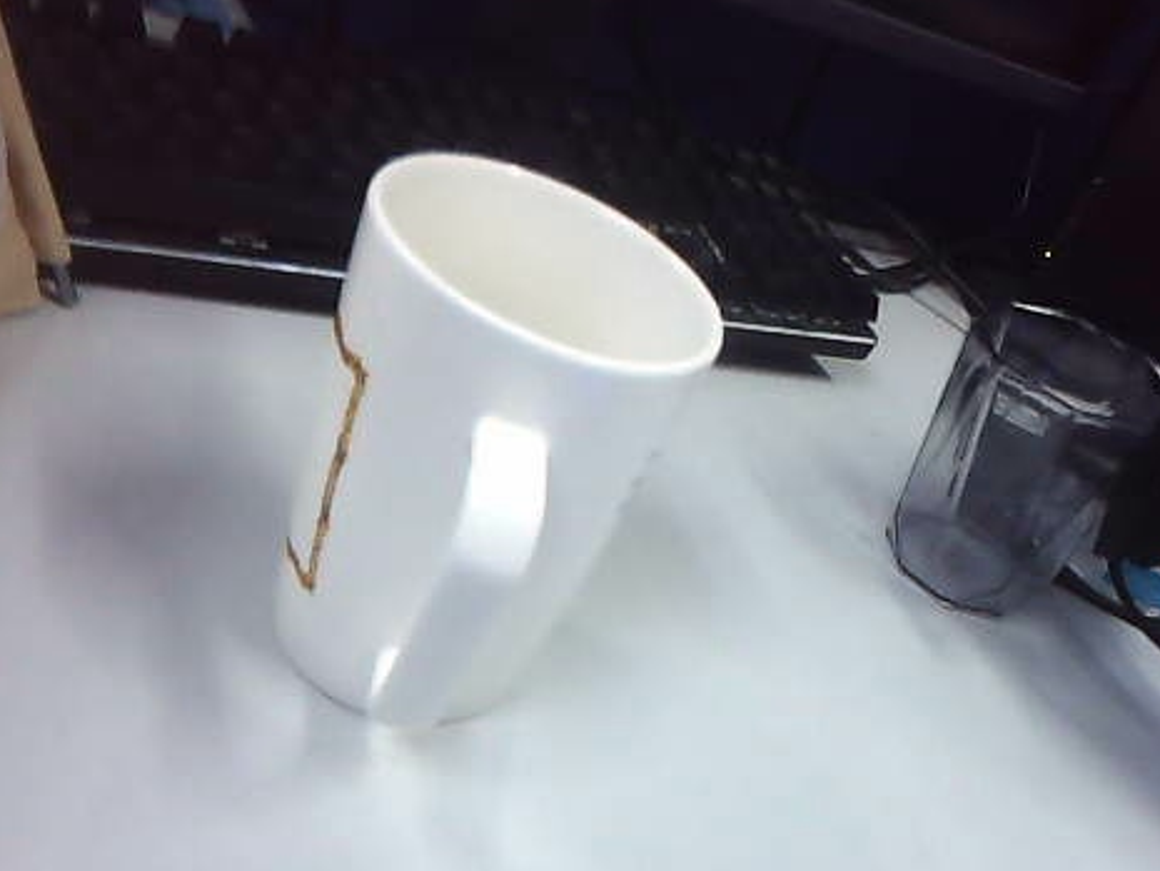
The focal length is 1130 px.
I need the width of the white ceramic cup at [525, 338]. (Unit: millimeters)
74 millimetres

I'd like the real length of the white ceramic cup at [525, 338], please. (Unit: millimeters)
138 millimetres

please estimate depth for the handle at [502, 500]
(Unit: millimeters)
220 millimetres

